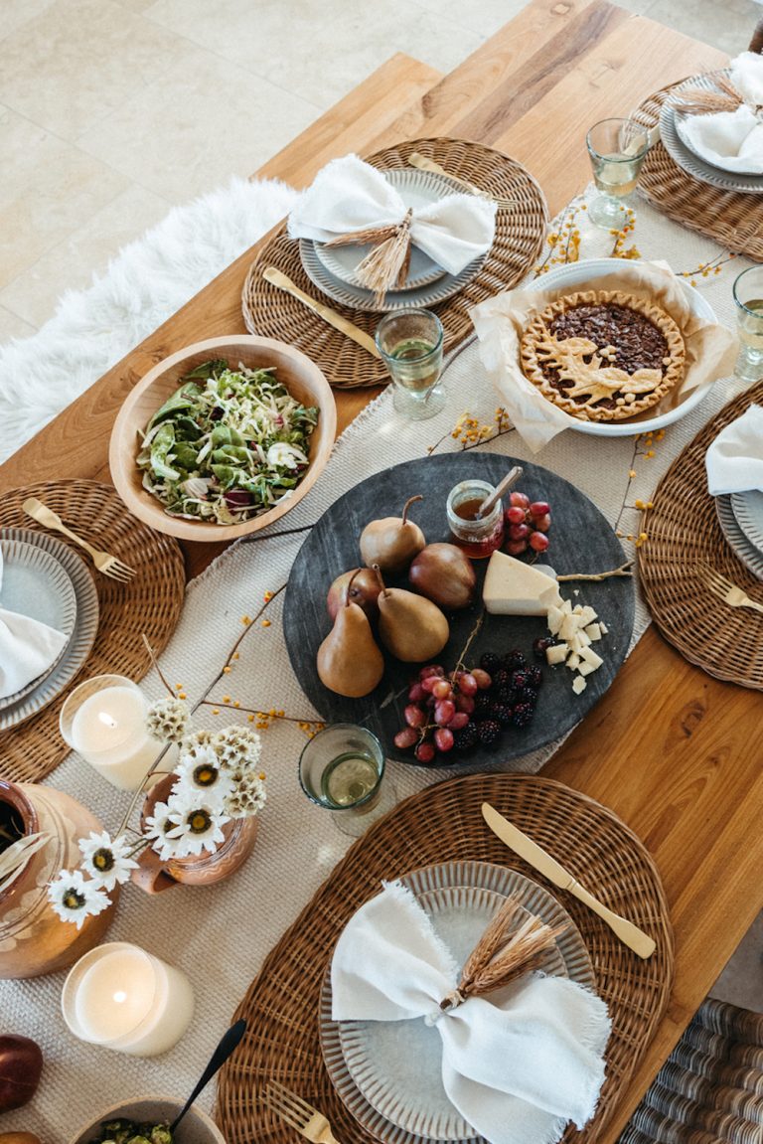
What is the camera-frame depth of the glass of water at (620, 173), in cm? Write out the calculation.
Edge pixels: (630, 119), (596, 226)
Physical size across the view: about 18.5 cm
Size in the image = sqrt((630 - 596)^2 + (226 - 119)^2) = 112 px
Focal length: about 930 px
Depth = focal length * physical size / size in the image = 930 * 18.5 / 112 = 153.6 cm
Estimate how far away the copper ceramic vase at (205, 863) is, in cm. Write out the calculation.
Edge pixels: (140, 826), (258, 826)
Physical size across the view: about 13.0 cm
Size in the image = 258 - 140 = 118 px
Depth = focal length * physical size / size in the image = 930 * 13.0 / 118 = 102.5 cm
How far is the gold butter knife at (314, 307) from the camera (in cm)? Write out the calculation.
Edge pixels: (263, 270), (378, 352)
Physical size across the view: about 22.9 cm
Size in the image = sqrt((378 - 263)^2 + (352 - 270)^2) = 141 px
Depth = focal length * physical size / size in the image = 930 * 22.9 / 141 = 151.0 cm
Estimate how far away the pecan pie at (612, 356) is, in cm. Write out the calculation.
Edge pixels: (518, 356), (686, 356)
Physical size across the view: about 24.6 cm
Size in the image = 686 - 518 = 168 px
Depth = focal length * physical size / size in the image = 930 * 24.6 / 168 = 136.2 cm
